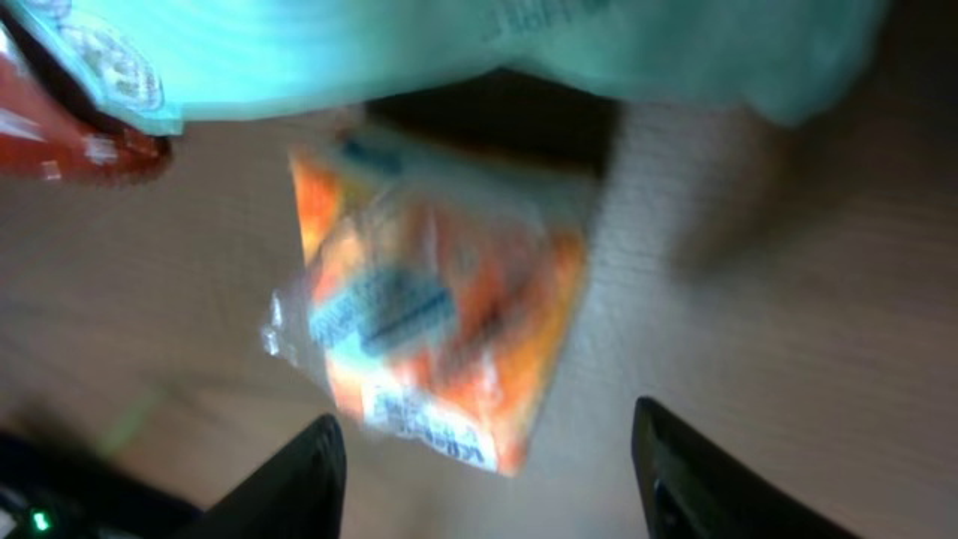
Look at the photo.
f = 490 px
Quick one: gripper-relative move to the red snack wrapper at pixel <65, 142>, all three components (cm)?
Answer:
8.8 cm to the left, 5.3 cm up and 3.2 cm forward to get there.
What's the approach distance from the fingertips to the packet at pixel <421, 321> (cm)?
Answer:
The packet at pixel <421, 321> is 0.6 cm ahead.
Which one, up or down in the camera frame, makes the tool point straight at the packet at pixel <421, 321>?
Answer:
Shift up.
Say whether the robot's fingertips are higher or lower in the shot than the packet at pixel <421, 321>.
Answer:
The robot's fingertips are lower in the shot.
